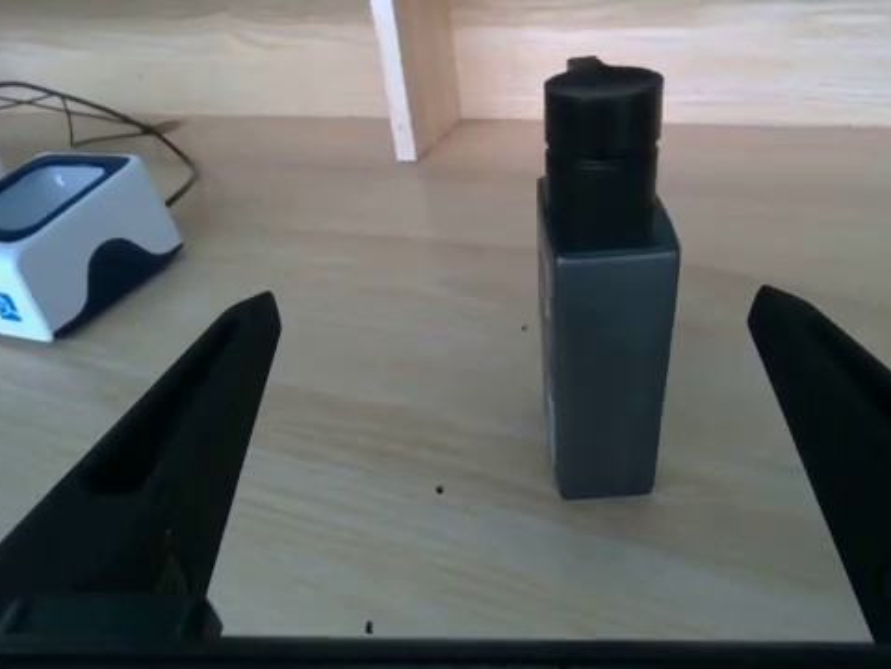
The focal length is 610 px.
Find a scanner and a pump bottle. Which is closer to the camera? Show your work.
Scanner: at (43, 242), depth ≈ 32.2 cm
Pump bottle: at (606, 354), depth ≈ 17.7 cm
Compare the depths: 17.7 < 32.2
Closer to the camera: pump bottle
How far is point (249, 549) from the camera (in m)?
0.221
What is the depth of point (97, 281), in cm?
35.4
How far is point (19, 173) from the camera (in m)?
0.383
